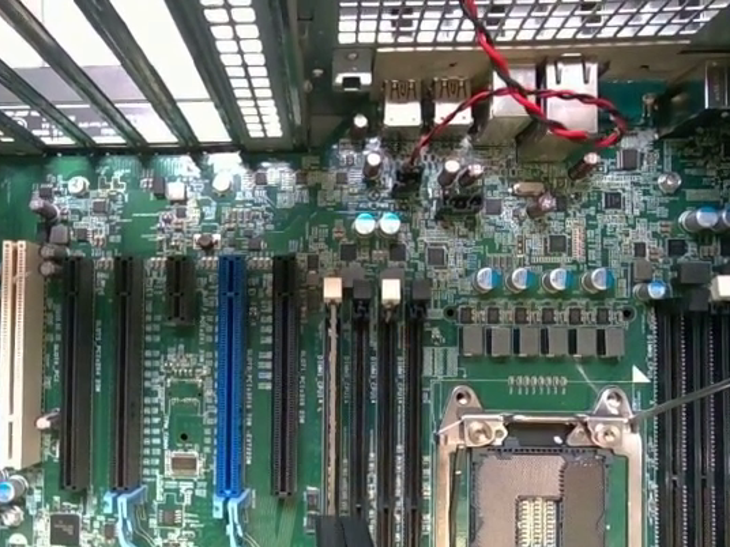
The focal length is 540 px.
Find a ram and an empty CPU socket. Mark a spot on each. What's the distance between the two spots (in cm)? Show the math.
Ram: pixel (332, 395), depth ≈ 20.4 cm
Empty CPU socket: pixel (537, 505), depth ≈ 20.1 cm
Gap in the image plane ≈ 8.7 cm
Depth gap = 20.4 - 20.1 = 0.3 cm
Total distance = √(gap in the image plane² + depth gap²) = √(8.7² + 0.3²) = 8.7 cm
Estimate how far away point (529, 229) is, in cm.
20.5
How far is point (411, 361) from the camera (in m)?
0.205
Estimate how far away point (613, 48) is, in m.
0.171
